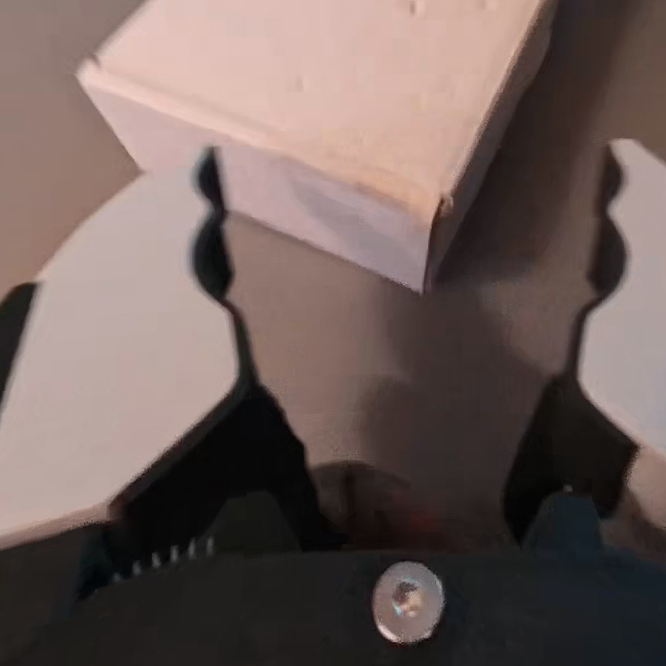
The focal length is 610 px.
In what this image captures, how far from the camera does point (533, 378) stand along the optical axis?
7.19 inches

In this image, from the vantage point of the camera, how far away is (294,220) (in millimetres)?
185

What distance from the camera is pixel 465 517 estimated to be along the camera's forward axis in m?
0.174

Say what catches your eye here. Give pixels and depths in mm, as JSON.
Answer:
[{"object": "white mailer box", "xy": [340, 25], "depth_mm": 161}]

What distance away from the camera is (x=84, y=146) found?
21.8 centimetres

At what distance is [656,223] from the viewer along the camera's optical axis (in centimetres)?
8.9

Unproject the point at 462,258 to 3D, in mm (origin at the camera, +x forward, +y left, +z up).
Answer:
(195, -44, 25)

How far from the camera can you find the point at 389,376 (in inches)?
7.36

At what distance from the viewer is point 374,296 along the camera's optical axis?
0.194 meters

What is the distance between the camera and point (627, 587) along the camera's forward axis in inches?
2.12

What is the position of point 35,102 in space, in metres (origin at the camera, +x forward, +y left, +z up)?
(0.225, 0.106, 0.086)
